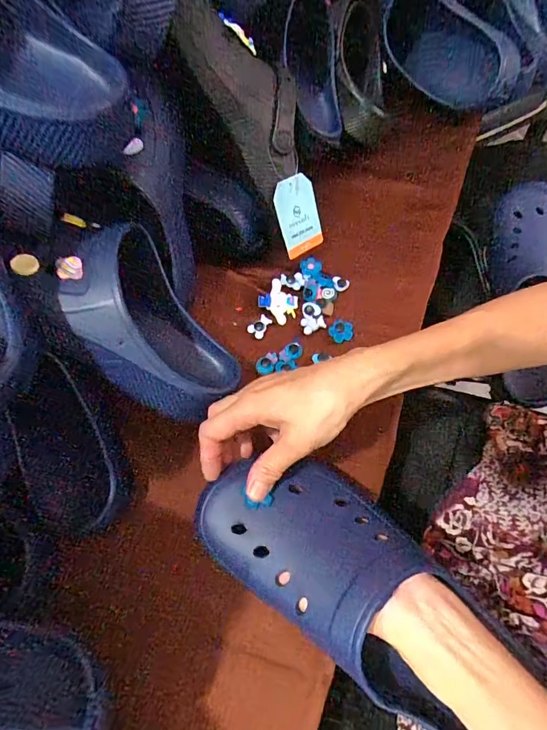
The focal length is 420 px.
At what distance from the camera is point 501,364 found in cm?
33.0

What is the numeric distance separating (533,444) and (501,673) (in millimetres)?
244

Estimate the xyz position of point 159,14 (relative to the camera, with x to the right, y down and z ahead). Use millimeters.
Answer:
(-96, -293, 350)

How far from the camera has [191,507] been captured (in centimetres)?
39.9

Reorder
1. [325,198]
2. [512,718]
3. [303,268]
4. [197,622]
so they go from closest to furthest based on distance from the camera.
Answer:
[512,718] → [197,622] → [303,268] → [325,198]

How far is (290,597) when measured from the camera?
282 mm

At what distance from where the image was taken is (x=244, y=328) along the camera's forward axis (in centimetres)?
47.6

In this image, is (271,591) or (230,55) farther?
(230,55)

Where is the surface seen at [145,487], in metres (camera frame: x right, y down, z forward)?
(-0.119, 0.115, 0.392)

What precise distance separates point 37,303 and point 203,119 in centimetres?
23.3

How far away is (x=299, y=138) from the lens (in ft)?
1.623

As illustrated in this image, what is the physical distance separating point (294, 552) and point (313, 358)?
0.662 feet

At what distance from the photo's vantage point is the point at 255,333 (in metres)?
0.458

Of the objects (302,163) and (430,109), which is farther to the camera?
(430,109)

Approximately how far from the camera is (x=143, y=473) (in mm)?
393

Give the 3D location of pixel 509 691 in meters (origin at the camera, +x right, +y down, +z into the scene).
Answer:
(0.142, 0.196, 0.251)

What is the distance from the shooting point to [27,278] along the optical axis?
13.43 inches

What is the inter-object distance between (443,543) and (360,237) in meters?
0.411

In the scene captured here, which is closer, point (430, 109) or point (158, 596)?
point (158, 596)

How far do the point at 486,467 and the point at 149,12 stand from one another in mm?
526

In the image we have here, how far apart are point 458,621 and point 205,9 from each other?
522mm

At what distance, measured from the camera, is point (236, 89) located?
39.5cm

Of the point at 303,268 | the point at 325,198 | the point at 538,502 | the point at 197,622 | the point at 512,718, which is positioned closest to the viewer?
the point at 512,718
